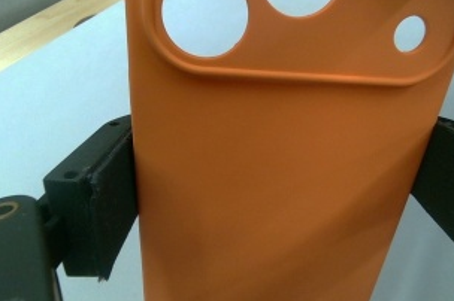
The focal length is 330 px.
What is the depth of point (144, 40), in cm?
6.3
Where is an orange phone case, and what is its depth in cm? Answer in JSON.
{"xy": [284, 127], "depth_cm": 7.3}
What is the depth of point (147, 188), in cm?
7.9
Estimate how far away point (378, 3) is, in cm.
6.4
